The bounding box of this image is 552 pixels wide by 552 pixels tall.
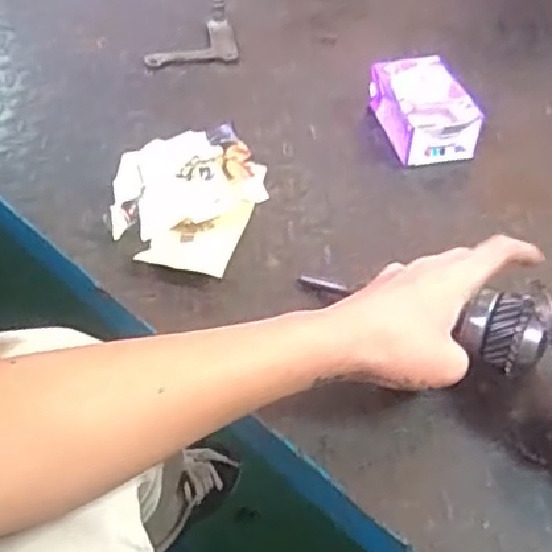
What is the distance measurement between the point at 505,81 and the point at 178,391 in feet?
1.83

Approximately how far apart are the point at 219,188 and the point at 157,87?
0.21m

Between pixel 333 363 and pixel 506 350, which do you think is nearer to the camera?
pixel 333 363

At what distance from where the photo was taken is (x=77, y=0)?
2.931 feet

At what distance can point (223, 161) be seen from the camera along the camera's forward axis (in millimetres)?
606

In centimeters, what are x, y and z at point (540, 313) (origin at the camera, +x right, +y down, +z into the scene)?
(15.8, 2.4, 46.9)

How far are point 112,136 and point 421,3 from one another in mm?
405

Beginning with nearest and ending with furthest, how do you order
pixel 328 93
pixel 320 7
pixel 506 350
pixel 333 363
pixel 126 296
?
1. pixel 333 363
2. pixel 506 350
3. pixel 126 296
4. pixel 328 93
5. pixel 320 7

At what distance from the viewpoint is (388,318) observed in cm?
43.4

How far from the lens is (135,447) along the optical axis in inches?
13.92

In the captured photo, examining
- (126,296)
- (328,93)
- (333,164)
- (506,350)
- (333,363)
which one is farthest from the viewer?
(328,93)

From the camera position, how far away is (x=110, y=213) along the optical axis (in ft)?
1.92

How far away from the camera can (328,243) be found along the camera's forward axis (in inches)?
23.38

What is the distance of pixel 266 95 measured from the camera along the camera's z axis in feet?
2.44

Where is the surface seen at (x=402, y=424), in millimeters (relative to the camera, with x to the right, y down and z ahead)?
(78, 93, 466)

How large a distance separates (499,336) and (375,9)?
1.702 feet

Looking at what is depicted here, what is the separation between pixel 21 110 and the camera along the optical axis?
0.71 m

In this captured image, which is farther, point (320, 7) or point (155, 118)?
point (320, 7)

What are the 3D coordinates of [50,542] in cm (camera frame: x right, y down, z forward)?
(-11.3, 13.4, 35.5)

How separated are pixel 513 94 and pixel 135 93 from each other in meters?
0.36

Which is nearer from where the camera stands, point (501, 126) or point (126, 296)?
point (126, 296)

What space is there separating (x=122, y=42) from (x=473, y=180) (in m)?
0.39

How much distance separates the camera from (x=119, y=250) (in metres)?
0.57
